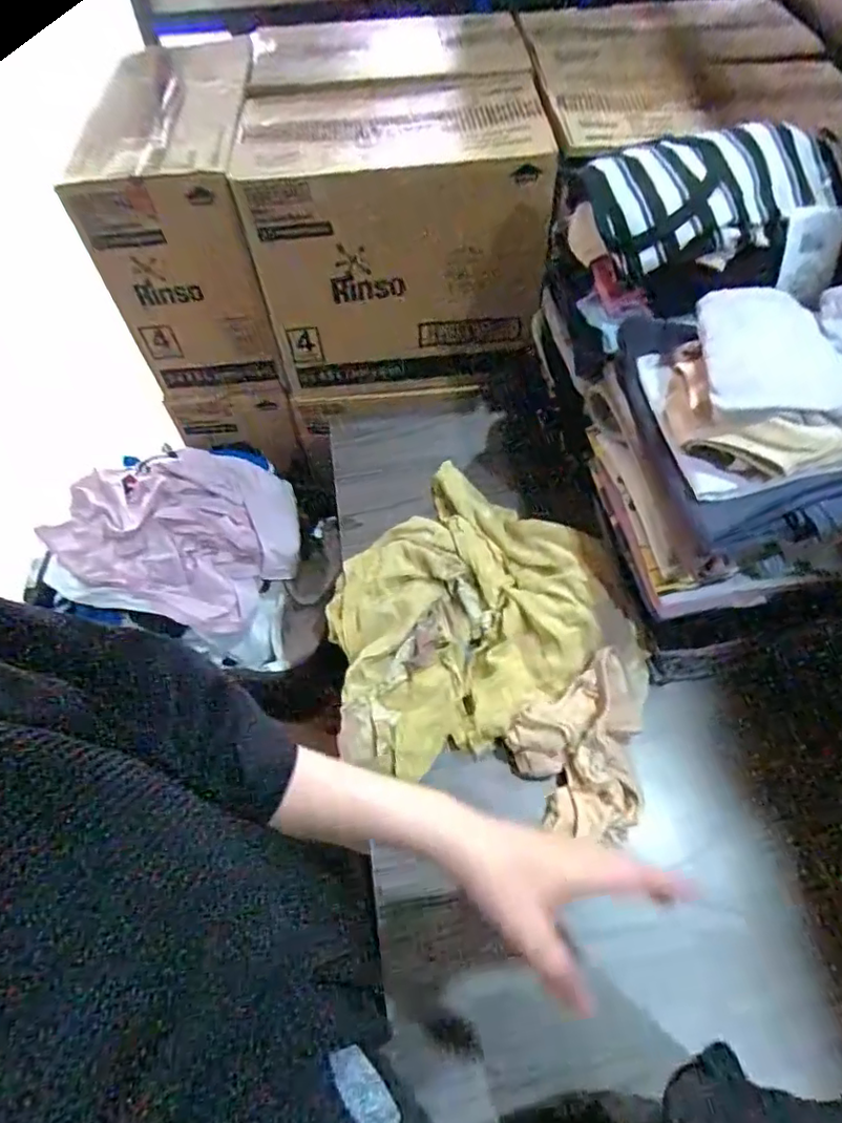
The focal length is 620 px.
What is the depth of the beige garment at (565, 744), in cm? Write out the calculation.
Edges: (602, 648), (602, 842)
Physical span ≈ 18.7 cm
Span in pixels = 842 - 648 = 194 px
Distance = focal length · physical span / span in pixels = 620 · 18.7 / 194 = 59.8 cm
